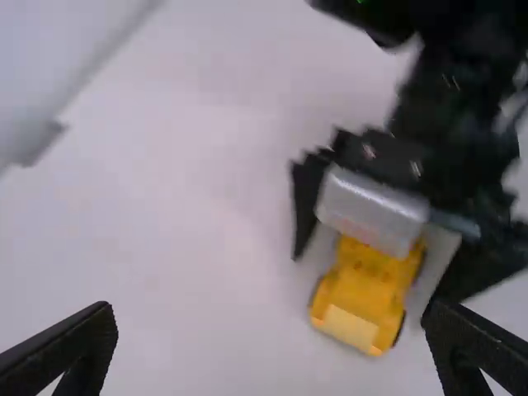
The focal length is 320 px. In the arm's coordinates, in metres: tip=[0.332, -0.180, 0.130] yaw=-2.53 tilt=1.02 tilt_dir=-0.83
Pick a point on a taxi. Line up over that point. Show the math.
Taxi: pixel (364, 292)
Spot straight below the gripper: (320, 363)
Error right in the picture ≈ 0.035 m
Error up in the picture ≈ 0.039 m
Picture right, in the arm's axes = (cos(yaw), sin(yaw)) = (cos(-2.53), sin(-2.53)) = (-0.819, -0.574)
Picture up, in the arm's axes = (-sin(yaw), cos(yaw)) = (0.574, -0.819)
Move = error right · picture right + error up · picture up = 0.035 · (-0.819, -0.574) + 0.039 · (0.574, -0.819) = (-0.006, -0.052) m
Target = tip + move = (0.332, -0.180) + (-0.006, -0.052) = (0.326, -0.232) m
Distance to move = √((-0.006)² + (-0.052)²) = 0.052 m
Lined up already (within 0.02 m)? 0.052 ≥ 0.02, so no
